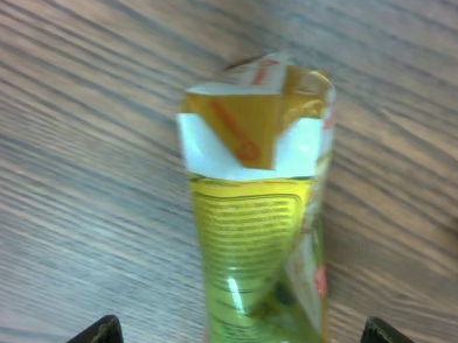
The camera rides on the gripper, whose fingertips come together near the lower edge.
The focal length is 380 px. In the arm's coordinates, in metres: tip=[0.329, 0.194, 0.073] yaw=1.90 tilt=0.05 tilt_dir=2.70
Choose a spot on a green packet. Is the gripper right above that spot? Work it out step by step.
Green packet: at (255, 117)
Where the gripper would land: (237, 294)
Error right in the picture: about 0.005 m
Error up in the picture: about 0.051 m
Picture right, in the arm's axes = (cos(yaw), sin(yaw)) = (cos(1.90), sin(1.90)) = (-0.323, 0.946)
Picture up, in the arm's axes = (-sin(yaw), cos(yaw)) = (-0.946, -0.323)
Move = error right * picture right + error up * picture up = 0.005 * (-0.323, 0.946) + 0.051 * (-0.946, -0.323) = (-0.050, -0.012) m
Target = tip + move = (0.329, 0.194) + (-0.050, -0.012) = (0.279, 0.182) m
Length of the move = sqrt((-0.050)^2 + (-0.012)^2) = 0.051 m
Lined up (within 0.02 m)? 0.051 >= 0.02, so no
